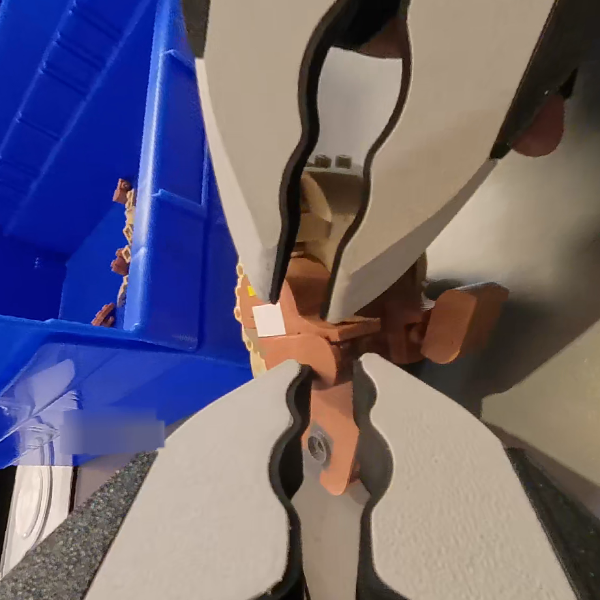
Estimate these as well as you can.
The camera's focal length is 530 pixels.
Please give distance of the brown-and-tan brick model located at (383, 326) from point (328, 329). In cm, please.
2.2 cm
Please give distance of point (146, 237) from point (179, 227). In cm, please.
1.6 cm
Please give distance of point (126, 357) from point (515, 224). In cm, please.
14.8 cm
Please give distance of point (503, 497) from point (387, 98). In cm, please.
21.3 cm
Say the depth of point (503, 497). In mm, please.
78 mm
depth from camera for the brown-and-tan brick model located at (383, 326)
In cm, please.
15.4 cm
